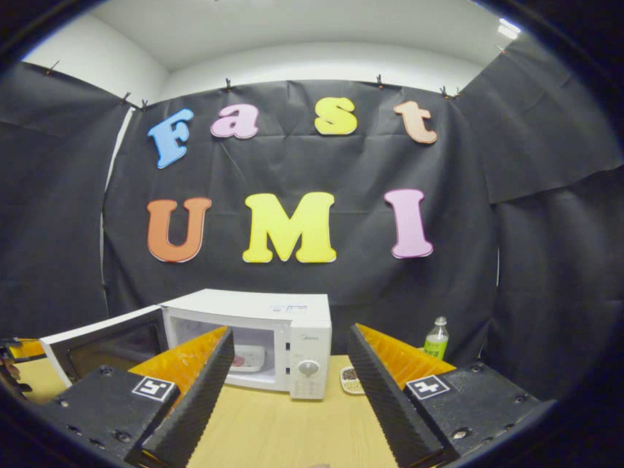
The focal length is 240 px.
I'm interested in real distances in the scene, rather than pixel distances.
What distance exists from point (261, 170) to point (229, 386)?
79.5 centimetres

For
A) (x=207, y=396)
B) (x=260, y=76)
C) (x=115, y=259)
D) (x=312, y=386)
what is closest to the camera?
(x=207, y=396)

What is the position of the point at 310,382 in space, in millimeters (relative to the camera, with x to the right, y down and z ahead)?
(9, 348, 393)

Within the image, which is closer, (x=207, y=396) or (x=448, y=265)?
(x=207, y=396)

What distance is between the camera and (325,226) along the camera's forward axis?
794 millimetres

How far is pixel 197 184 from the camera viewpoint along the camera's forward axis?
80.4 cm

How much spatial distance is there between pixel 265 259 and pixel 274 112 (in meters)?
0.699

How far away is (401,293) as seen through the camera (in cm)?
75.6

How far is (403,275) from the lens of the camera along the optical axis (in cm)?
76.5

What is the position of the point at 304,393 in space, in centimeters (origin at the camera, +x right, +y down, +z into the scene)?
(-0.3, 38.7, 39.0)

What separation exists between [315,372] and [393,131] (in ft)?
3.200

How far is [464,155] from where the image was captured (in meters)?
0.812

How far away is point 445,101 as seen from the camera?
0.860 meters

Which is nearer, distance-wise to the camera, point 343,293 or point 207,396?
point 207,396

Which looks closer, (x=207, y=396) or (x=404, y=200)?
(x=207, y=396)

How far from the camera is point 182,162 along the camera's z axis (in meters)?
0.802

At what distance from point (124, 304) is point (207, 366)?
97.7cm

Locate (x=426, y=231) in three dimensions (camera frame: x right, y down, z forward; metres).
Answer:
(0.419, -0.013, 0.781)

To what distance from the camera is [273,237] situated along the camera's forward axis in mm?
786

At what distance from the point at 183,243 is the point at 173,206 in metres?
0.173

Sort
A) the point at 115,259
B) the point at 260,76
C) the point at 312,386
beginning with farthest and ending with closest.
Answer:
the point at 260,76 > the point at 115,259 > the point at 312,386

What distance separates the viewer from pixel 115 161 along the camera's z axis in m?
0.732

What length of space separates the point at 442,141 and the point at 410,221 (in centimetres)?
46.0
